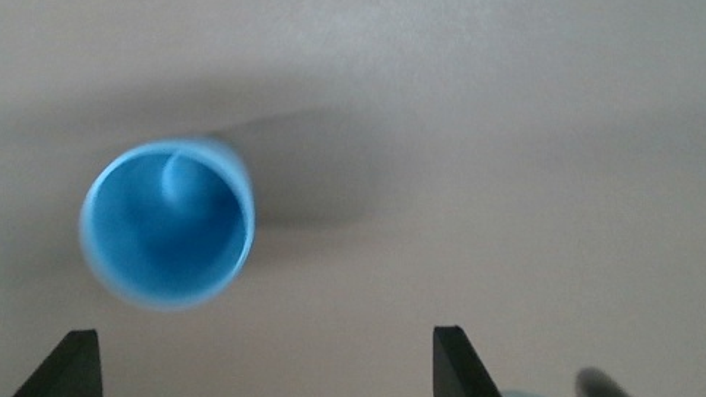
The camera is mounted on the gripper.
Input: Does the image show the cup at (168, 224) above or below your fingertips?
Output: Above
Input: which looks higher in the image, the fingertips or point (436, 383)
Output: The fingertips
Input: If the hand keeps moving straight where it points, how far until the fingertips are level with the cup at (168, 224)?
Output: Approx. 16.4 cm
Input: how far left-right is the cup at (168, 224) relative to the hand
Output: Left: 6.7 cm
